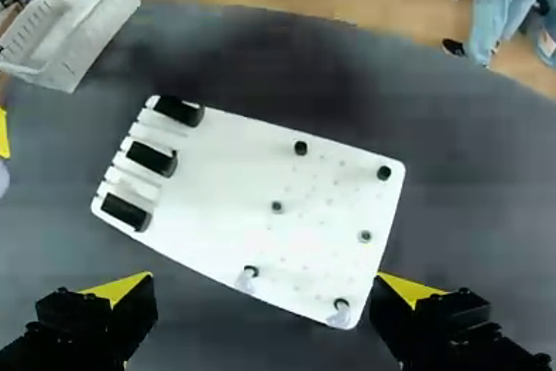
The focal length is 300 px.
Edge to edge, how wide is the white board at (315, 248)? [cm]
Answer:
~15.8 centimeters.
